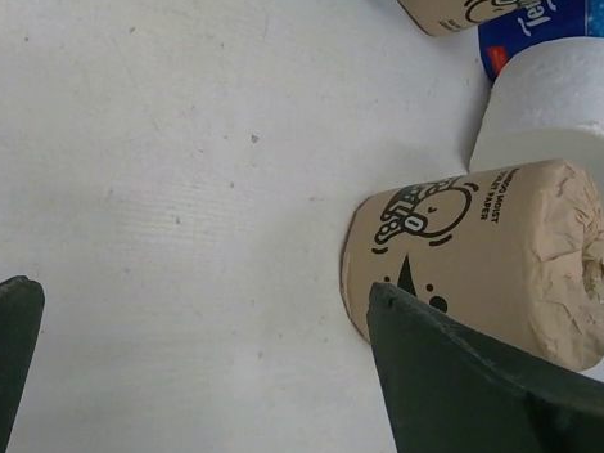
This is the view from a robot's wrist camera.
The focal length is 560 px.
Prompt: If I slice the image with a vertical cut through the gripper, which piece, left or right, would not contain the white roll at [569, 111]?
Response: left

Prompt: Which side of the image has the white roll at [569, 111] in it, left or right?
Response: right

